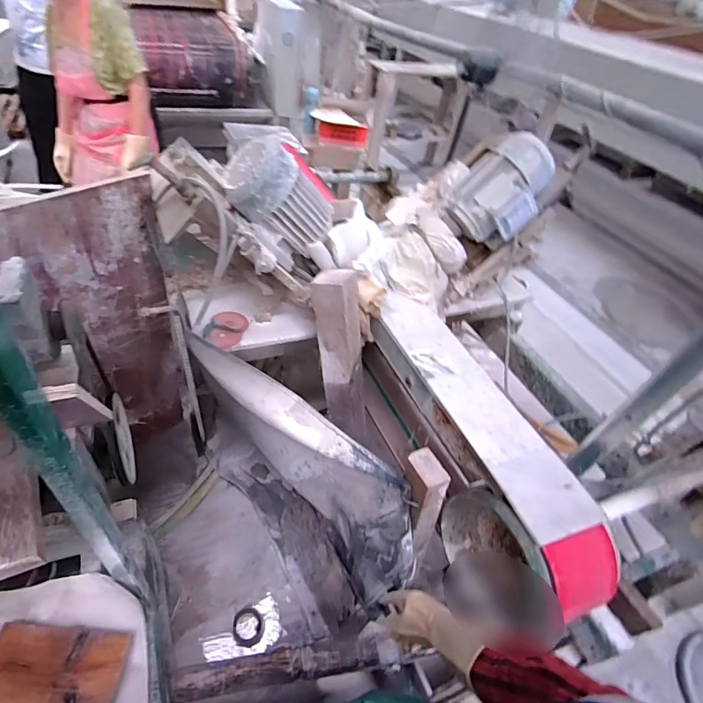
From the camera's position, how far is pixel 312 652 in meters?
0.840

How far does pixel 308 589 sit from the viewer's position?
3.970ft

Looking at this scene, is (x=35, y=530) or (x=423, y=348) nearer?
(x=35, y=530)

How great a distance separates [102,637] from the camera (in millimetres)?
703

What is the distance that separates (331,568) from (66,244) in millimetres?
1039

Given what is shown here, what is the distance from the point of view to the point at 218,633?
3.540 feet

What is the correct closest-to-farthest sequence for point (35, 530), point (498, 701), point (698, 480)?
point (498, 701), point (35, 530), point (698, 480)

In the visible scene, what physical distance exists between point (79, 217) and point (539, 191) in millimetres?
1047

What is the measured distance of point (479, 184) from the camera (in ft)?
3.527

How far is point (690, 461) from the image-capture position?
1.083 meters

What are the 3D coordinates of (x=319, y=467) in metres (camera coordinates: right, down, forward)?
(-0.082, 0.286, 1.008)

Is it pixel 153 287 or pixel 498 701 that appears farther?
pixel 153 287

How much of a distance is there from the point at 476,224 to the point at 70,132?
1562mm

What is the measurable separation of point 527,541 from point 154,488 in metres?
1.178

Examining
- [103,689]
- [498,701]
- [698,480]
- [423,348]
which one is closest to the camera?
[498,701]

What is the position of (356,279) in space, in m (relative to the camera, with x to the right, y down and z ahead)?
(0.004, -0.156, 0.966)

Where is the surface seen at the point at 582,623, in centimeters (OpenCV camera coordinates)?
(48.2, 57.8, 89.8)

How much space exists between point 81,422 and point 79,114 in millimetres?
1473

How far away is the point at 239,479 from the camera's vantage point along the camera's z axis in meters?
1.373

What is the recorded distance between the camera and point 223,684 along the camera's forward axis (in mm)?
786

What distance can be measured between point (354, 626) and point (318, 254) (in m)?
0.948

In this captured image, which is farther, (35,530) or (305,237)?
(305,237)

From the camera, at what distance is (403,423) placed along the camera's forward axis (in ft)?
3.768
